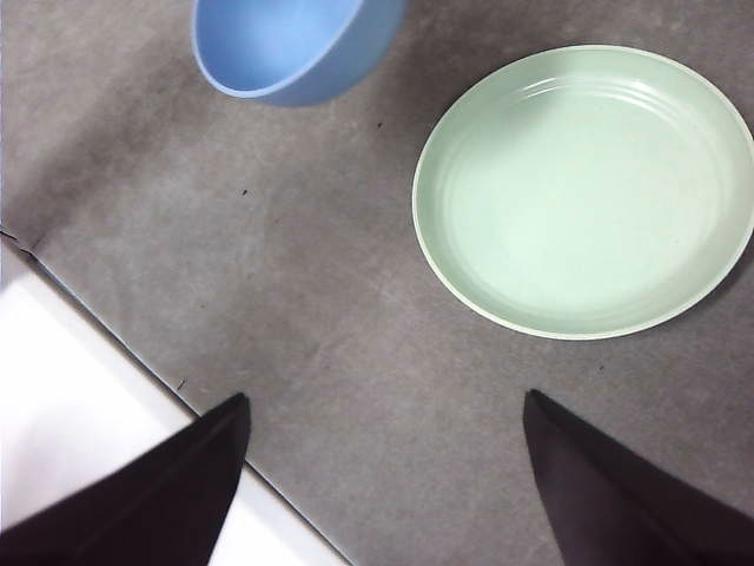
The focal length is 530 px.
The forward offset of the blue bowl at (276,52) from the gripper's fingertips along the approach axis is 27.1 centimetres.
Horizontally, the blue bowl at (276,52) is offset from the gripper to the left.
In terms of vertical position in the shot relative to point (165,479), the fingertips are further up.
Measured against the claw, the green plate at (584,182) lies right.
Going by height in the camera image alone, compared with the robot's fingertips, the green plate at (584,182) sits higher.
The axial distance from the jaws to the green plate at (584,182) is 24.6 centimetres.
